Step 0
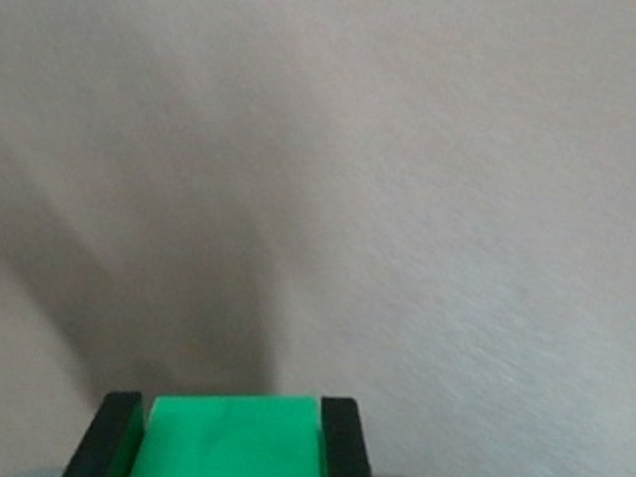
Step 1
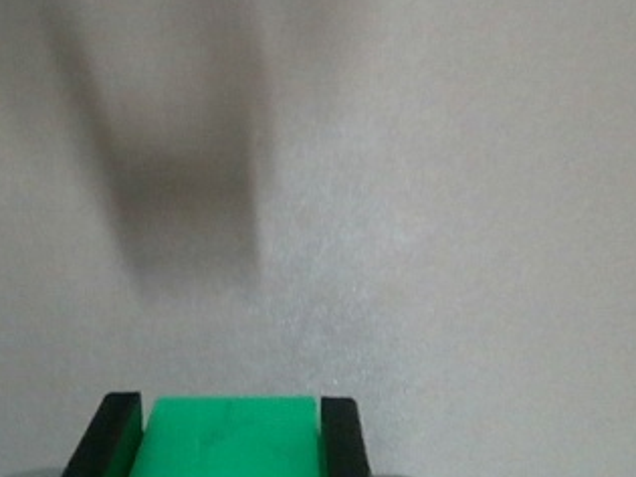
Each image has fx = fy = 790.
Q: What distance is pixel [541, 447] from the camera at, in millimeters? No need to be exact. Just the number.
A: 262
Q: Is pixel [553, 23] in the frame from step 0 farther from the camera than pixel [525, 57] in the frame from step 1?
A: no
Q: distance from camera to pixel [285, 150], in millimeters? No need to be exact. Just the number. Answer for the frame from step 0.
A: 168
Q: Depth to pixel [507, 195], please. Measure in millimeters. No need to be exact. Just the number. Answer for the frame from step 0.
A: 174
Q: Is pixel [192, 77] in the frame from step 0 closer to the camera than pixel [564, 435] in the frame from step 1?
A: yes
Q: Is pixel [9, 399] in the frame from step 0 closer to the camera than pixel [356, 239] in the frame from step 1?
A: yes
